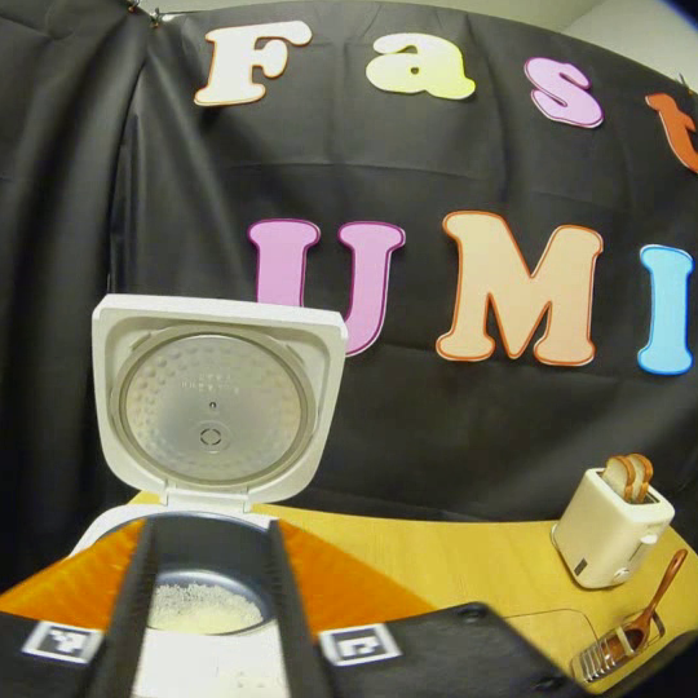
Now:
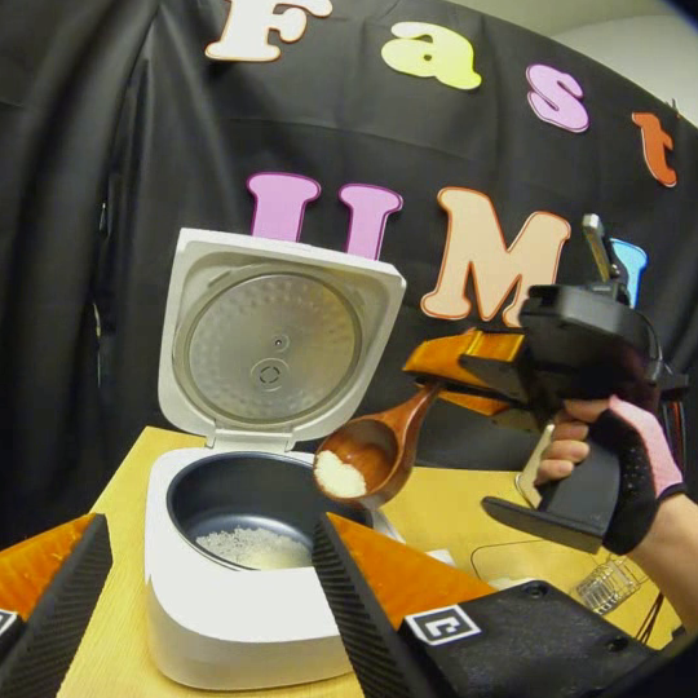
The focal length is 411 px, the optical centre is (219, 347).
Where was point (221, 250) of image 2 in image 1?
[134, 315]
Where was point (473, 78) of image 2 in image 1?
[466, 85]
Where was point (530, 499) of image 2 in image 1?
[562, 553]
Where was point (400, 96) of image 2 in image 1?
[391, 118]
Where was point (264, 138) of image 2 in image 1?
[259, 184]
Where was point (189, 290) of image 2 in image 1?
[114, 354]
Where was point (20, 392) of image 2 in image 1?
[30, 444]
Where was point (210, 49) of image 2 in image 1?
[198, 96]
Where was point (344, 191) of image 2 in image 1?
[344, 232]
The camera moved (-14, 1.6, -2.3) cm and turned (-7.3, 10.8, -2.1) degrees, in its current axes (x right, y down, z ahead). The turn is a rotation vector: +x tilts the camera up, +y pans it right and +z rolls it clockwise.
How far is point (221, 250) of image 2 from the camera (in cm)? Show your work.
In image 1: (134, 315)
Lens distortion: too large to triangulate
Depth by eye ~ 35.5 cm
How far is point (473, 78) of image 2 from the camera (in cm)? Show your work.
In image 1: (466, 85)
Lens distortion: too large to triangulate
Depth by eye ~ 59.2 cm
